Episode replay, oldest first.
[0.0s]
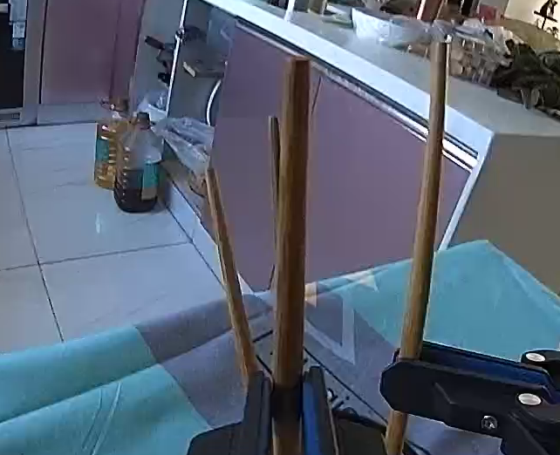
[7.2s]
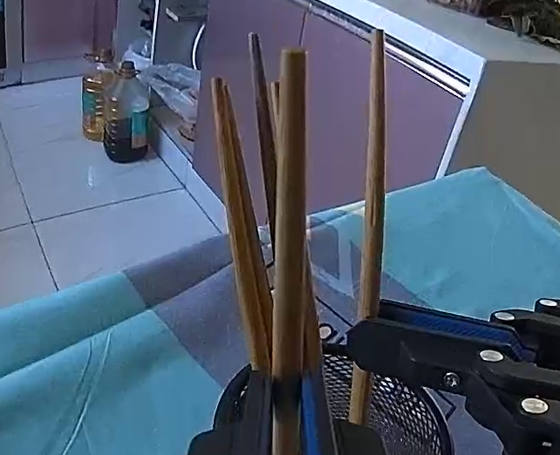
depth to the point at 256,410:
10.1 cm.
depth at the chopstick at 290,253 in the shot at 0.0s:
11.5 cm.
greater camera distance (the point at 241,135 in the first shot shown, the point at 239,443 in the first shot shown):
The point at 241,135 in the first shot shown.
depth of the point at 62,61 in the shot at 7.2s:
222.0 cm.
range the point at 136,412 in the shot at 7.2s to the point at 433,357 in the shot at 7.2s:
18.4 cm.
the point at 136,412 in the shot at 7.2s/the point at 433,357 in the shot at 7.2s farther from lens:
The point at 136,412 in the shot at 7.2s.
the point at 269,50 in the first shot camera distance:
123.1 cm.
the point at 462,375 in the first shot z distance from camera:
15.8 cm.
